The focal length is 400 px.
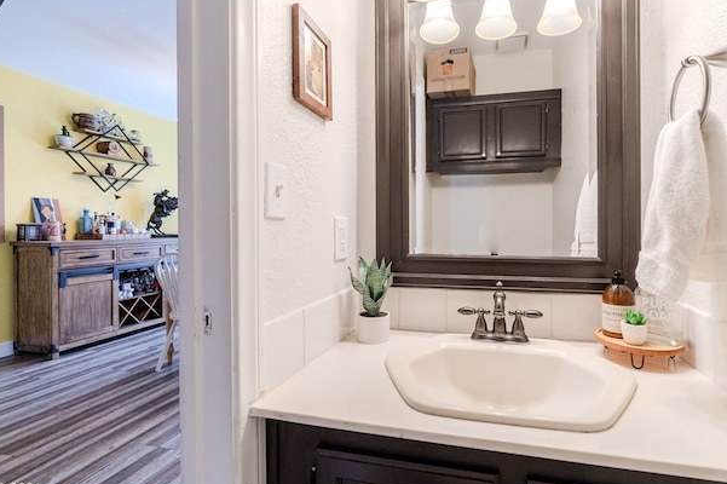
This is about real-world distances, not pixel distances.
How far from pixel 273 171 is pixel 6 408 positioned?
8.78 feet

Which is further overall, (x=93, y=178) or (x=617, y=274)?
(x=93, y=178)

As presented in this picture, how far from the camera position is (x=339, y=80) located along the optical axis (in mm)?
1117

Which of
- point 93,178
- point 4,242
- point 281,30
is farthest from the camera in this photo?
point 93,178

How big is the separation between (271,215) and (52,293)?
331 cm

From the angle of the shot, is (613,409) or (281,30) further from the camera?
(281,30)

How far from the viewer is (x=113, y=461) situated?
177 centimetres

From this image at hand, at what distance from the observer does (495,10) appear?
1.23 m

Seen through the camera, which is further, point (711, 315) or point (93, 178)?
point (93, 178)

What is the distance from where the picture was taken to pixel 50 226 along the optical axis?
3344mm

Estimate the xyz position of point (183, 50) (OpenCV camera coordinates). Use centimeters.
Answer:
(-30, -32, 66)

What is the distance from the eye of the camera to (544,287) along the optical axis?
1.13m

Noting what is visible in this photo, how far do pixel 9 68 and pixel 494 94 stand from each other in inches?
155

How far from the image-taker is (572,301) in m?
1.11

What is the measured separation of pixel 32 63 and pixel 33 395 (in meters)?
2.53

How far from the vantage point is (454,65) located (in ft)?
4.15

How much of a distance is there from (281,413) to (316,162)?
0.57 meters

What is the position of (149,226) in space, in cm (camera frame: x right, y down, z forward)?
(-248, -17, 462)

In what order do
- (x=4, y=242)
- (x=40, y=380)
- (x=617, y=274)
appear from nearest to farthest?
(x=617, y=274) → (x=40, y=380) → (x=4, y=242)

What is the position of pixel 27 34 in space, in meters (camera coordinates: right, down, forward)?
(-2.27, -1.40, 2.69)

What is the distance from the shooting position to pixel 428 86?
4.17ft

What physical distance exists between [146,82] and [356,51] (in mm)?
3248

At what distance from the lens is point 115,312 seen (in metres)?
3.63
